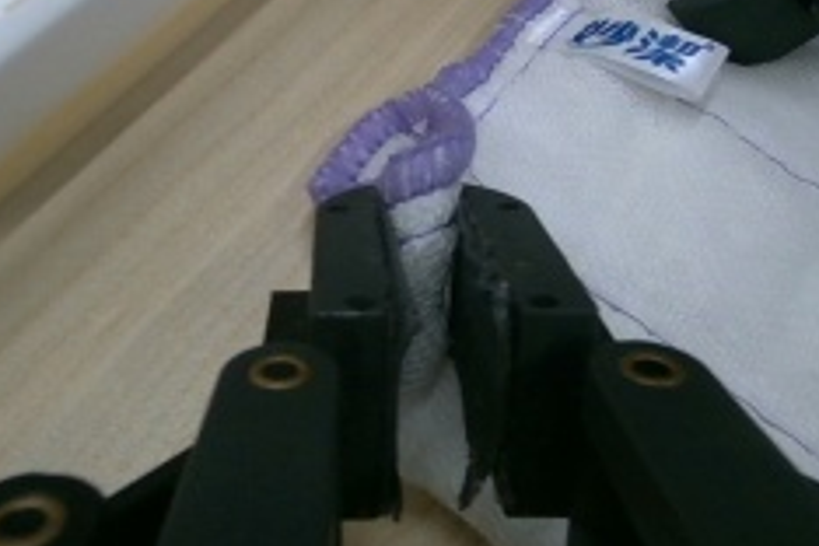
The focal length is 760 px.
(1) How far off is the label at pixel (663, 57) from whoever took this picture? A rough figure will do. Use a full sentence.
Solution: From where the picture was taken, the label at pixel (663, 57) is about 5 in away.
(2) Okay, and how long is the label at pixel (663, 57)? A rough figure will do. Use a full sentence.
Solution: In the real world, the longest dimension of the label at pixel (663, 57) is about 1 in.
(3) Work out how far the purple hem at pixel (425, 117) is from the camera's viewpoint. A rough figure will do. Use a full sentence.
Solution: The range from the camera to the purple hem at pixel (425, 117) is 5 in.
